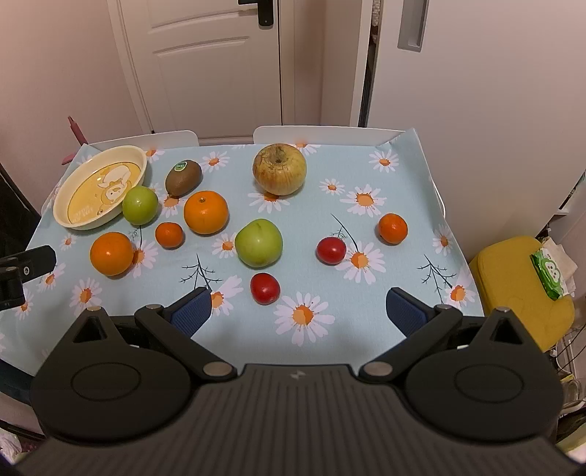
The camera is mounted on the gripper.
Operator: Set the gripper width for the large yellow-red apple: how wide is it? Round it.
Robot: 7 centimeters.
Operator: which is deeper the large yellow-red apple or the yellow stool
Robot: The yellow stool.
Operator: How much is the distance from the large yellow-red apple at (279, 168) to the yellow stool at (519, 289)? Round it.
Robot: 79 centimeters.
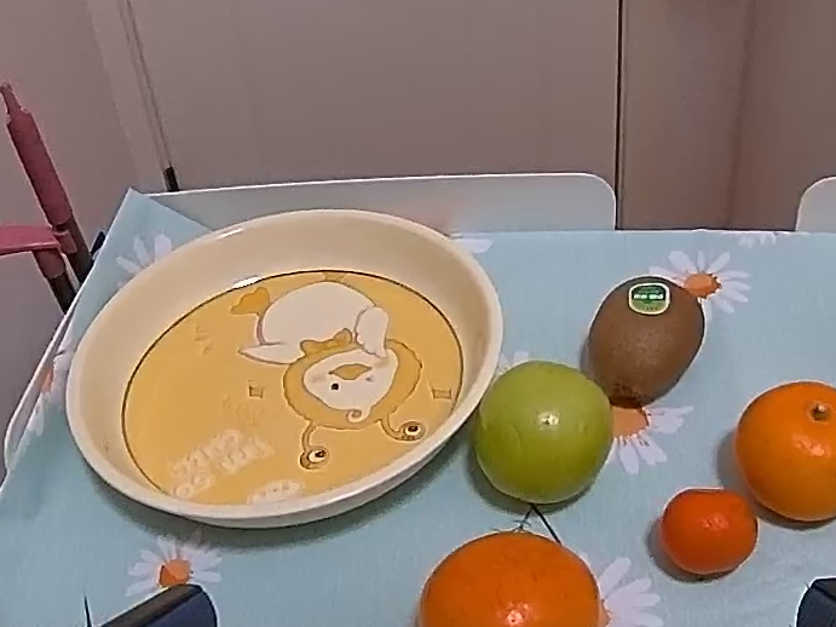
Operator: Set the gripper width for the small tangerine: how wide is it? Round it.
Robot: 4 centimeters.
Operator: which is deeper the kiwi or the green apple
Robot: The kiwi.
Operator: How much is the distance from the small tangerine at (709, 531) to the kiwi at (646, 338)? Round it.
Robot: 10 centimeters.
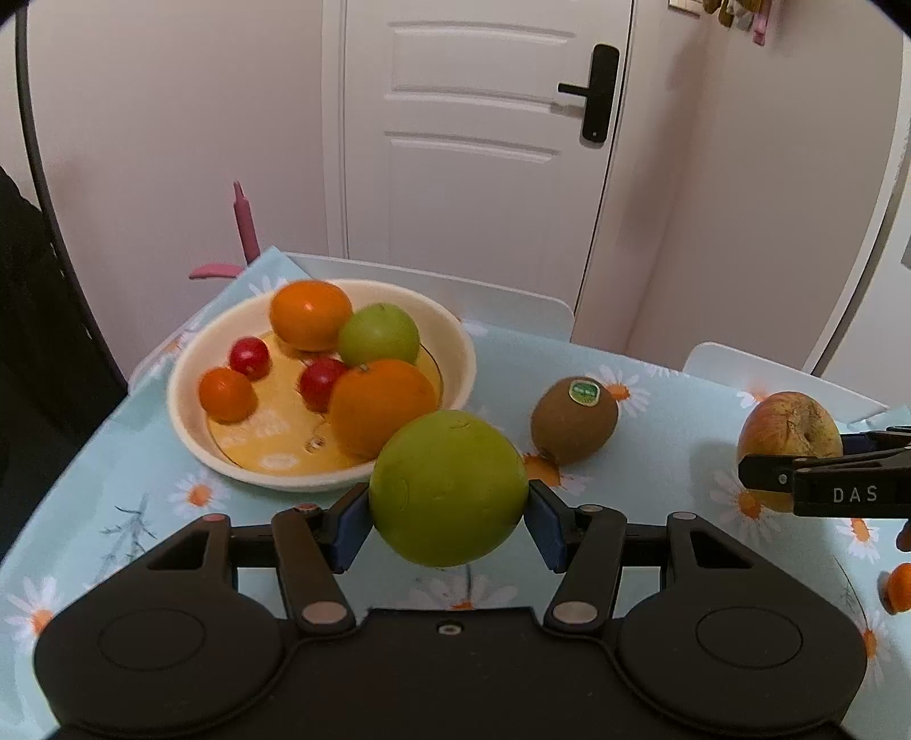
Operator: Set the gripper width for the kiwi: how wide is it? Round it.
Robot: 5 centimeters.
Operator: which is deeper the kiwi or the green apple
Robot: The kiwi.
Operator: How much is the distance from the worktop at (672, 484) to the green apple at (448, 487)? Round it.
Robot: 19 centimeters.
